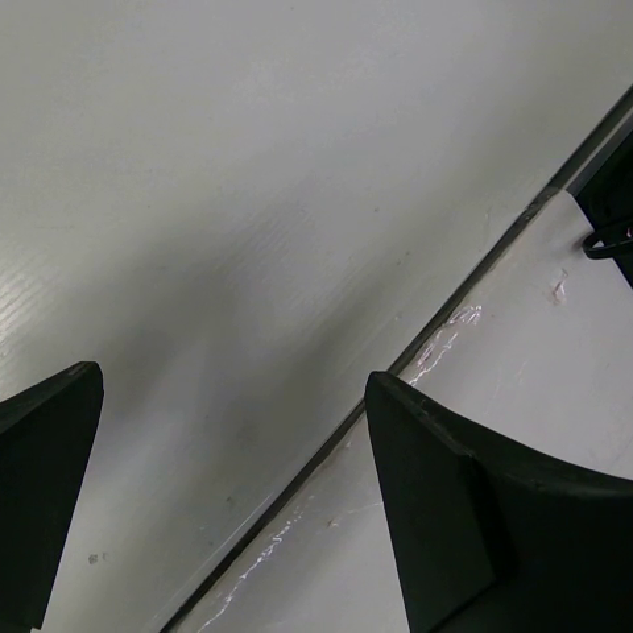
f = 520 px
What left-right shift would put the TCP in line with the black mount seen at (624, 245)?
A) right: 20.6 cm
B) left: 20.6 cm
A
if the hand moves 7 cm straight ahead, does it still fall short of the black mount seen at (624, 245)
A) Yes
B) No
A
